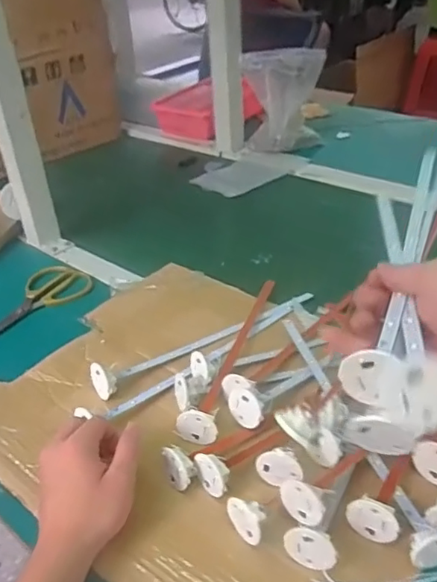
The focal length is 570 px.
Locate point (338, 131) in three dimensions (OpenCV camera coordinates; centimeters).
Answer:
(24.0, -31.9, 125.0)

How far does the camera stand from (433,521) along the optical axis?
0.421m

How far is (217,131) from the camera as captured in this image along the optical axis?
1159mm

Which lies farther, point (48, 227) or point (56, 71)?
point (56, 71)

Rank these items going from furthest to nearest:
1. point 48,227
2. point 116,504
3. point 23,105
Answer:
point 48,227
point 23,105
point 116,504

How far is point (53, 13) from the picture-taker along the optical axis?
1146 millimetres

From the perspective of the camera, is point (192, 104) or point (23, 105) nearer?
point (23, 105)

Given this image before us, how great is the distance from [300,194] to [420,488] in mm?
599

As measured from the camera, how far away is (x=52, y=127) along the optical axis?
1.244 m

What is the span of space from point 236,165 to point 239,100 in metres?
0.118

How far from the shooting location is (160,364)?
615 millimetres

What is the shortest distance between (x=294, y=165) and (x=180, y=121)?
33.4cm

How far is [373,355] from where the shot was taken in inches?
12.57

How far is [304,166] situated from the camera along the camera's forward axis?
1.098 m

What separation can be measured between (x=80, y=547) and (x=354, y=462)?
9.19 inches

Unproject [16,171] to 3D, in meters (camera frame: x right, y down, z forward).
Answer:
(-0.293, -0.170, 0.833)

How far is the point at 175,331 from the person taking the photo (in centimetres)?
69.6

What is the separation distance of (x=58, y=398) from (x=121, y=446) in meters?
0.161

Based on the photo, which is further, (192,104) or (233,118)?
(192,104)

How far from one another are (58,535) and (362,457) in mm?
255

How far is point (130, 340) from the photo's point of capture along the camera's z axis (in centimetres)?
67.2

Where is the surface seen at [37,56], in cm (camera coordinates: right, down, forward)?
(-35.3, -44.8, 115.1)

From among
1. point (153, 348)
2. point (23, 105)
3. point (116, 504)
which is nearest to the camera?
point (116, 504)
